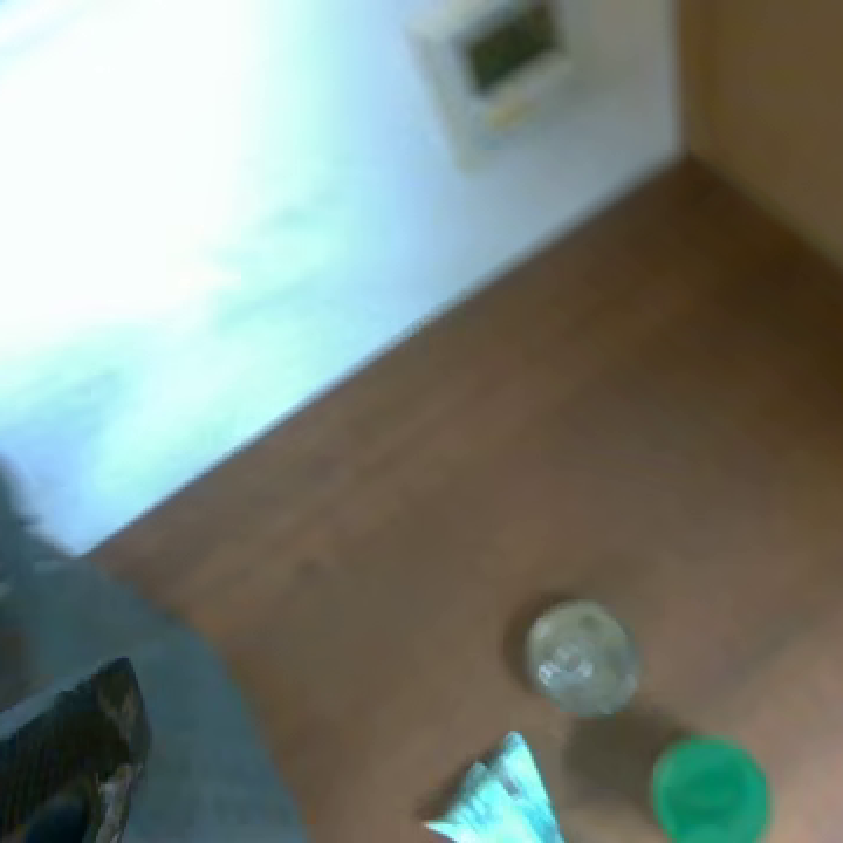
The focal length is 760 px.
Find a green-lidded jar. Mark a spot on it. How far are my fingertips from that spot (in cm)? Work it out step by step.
Where the fingertips would meet: at (532, 698), depth ≈ 9.5 cm
Green-lidded jar: at (710, 787), depth ≈ 43.4 cm
Ahead = object depth - fingertip depth = 43.4 - 9.5 = 33.9 cm
Right of the fingertips ≈ 10.2 cm
Down from the fingertips ≈ 17.7 cm
Straight-line distance = sqrt(ahead^2 + right^2 + down^2) = sqrt(33.9^2 + 10.2^2 + 17.7^2) = 39.6 cm
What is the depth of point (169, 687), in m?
0.453
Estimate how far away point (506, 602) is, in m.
0.589
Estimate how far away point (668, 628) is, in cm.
55.9
